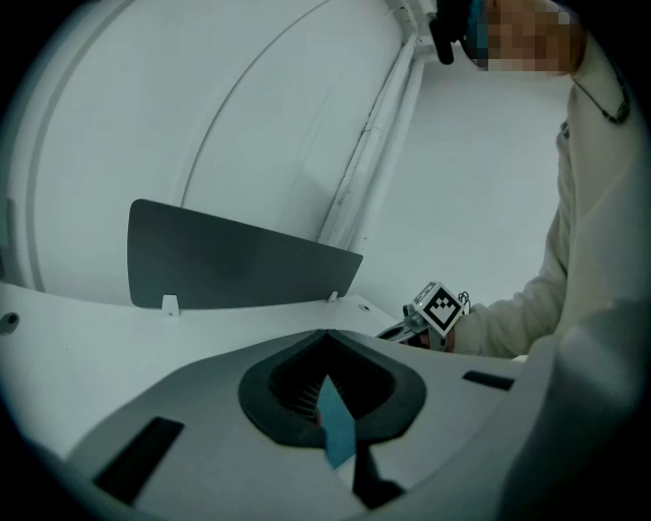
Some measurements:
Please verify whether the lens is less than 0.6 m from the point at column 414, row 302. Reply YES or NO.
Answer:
YES
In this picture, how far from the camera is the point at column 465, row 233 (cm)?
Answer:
roughly 62.6 cm
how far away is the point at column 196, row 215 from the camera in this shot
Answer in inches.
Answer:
roughly 9.7 in
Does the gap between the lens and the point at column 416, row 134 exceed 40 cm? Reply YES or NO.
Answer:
YES
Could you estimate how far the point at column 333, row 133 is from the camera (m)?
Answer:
roughly 0.514 m
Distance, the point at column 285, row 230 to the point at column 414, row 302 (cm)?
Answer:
roughly 47.5 cm
